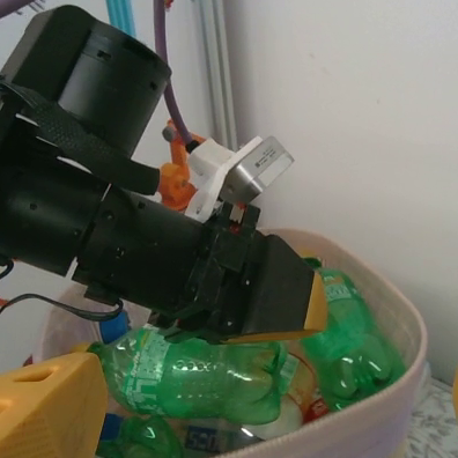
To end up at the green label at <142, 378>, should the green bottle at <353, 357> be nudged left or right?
Left

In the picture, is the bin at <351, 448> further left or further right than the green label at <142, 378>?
Right

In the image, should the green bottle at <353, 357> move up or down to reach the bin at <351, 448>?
Down

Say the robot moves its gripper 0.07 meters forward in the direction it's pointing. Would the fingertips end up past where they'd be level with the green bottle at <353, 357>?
No

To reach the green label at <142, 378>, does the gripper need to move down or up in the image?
Down

